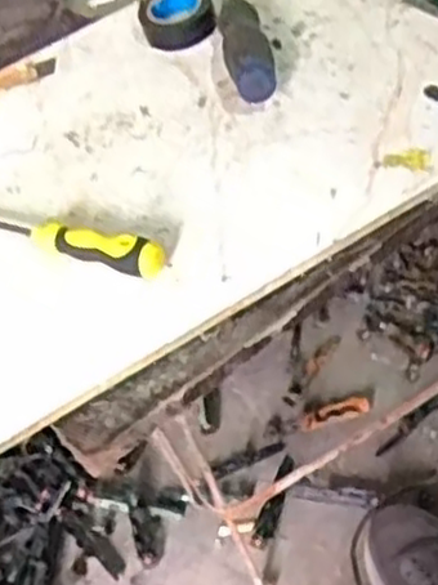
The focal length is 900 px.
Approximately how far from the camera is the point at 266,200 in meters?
0.558

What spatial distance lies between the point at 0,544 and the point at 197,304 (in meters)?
0.505

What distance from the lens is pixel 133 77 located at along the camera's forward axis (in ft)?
2.149

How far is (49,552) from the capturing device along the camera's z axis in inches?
35.55

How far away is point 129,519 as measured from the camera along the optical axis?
36.02 inches

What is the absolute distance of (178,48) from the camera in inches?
26.08

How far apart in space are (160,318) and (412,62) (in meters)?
0.240

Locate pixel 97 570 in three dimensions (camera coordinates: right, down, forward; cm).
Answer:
(-12.4, 27.9, 89.5)

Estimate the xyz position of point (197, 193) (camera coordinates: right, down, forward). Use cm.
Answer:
(-1.2, -5.8, 57.5)

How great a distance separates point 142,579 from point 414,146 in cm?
53.4

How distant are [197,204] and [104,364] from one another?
0.122 meters

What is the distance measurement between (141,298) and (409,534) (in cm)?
39.1

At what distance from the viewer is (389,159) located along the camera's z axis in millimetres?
556

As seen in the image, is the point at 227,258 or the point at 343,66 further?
the point at 343,66

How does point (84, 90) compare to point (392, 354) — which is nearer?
point (84, 90)

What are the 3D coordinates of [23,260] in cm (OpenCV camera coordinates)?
(-11.4, -1.6, 56.2)

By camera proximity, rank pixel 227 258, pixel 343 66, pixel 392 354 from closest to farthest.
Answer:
pixel 227 258
pixel 343 66
pixel 392 354

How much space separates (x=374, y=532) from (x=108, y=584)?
0.280m

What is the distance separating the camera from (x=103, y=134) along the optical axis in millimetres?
623

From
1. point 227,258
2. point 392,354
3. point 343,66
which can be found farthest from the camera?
point 392,354

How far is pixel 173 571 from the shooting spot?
34.69 inches

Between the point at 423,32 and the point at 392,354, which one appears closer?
the point at 423,32

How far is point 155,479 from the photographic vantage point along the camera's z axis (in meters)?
0.948
